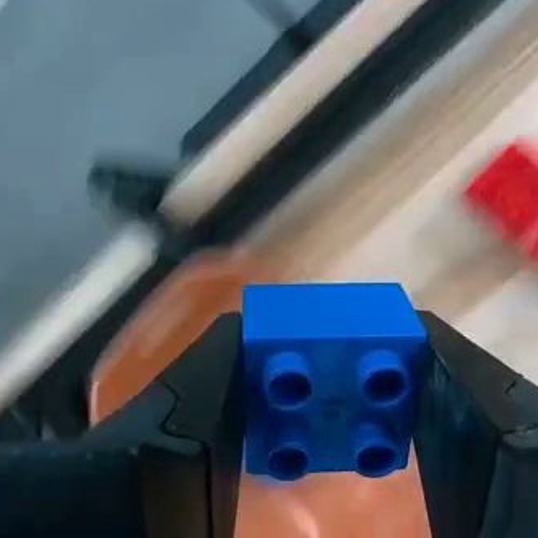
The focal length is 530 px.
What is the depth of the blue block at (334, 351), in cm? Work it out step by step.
Actual span ≈ 3.4 cm
Edge pixels: (334, 285), (334, 472)
Span in the image = 472 - 285 = 187 px
Distance = focal length × actual span / span in the image = 530 × 3.4 / 187 = 9.6 cm
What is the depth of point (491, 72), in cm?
22.7
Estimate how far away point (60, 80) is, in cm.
126.5
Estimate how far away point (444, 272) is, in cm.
23.7
